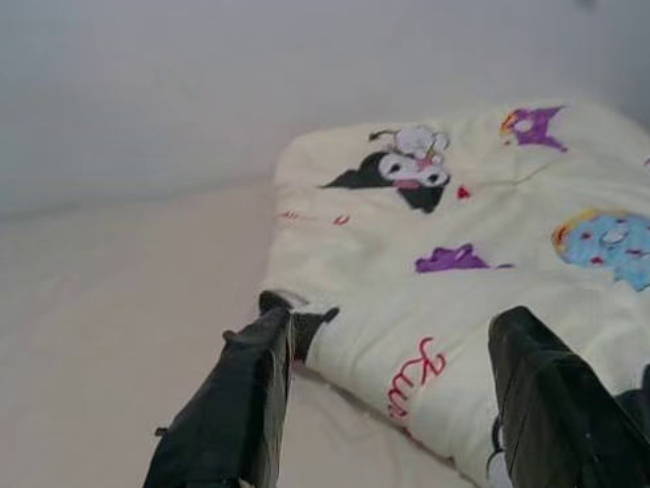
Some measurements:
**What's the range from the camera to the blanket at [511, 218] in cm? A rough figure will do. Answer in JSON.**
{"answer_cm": 72}

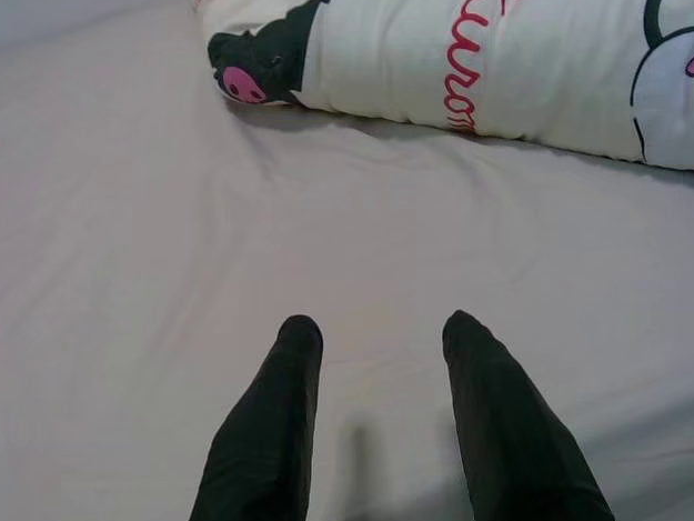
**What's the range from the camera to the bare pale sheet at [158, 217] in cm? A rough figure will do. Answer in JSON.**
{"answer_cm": 35}

